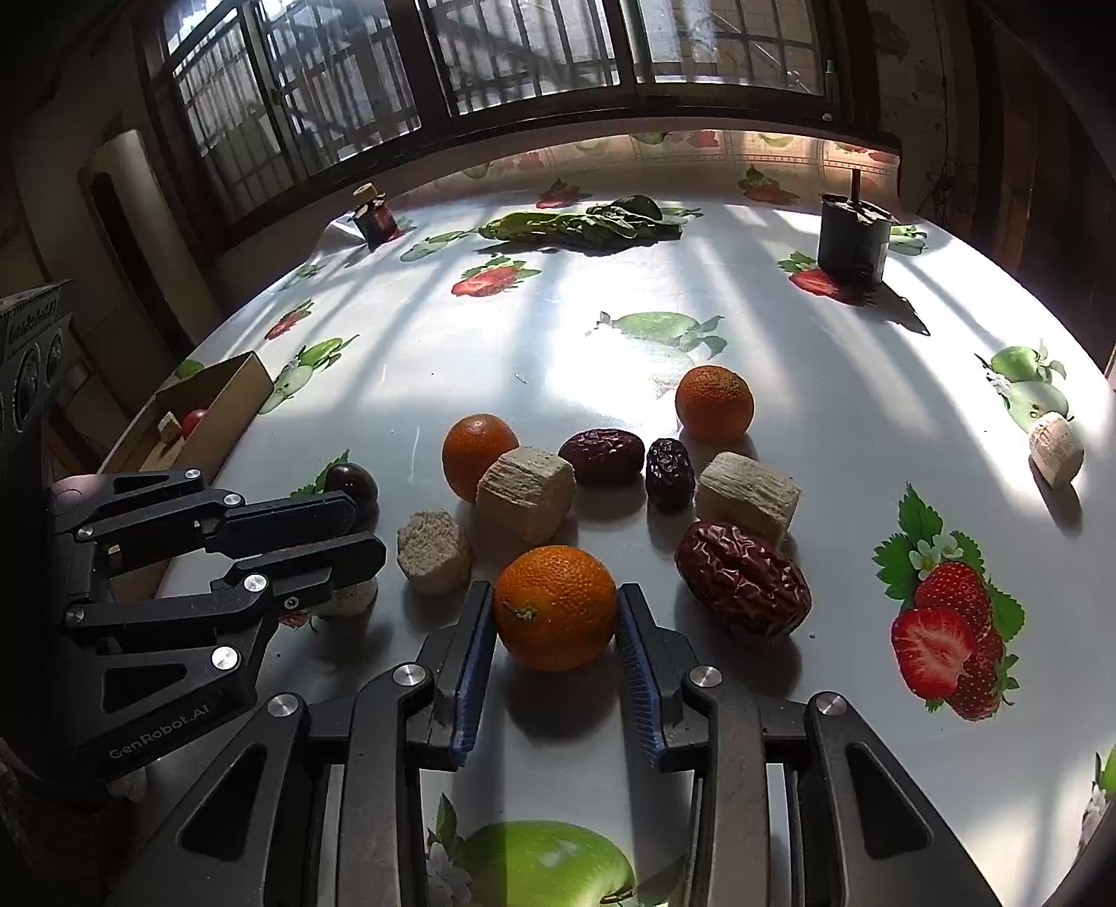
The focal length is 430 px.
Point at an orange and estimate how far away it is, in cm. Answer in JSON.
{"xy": [556, 609], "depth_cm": 10.3}
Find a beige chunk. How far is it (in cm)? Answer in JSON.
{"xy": [524, 492], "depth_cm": 13.3}
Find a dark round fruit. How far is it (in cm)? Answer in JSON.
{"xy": [354, 480], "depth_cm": 17.1}
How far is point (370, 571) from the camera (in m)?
0.14
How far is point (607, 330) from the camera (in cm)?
23.4
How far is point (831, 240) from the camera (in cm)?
23.1
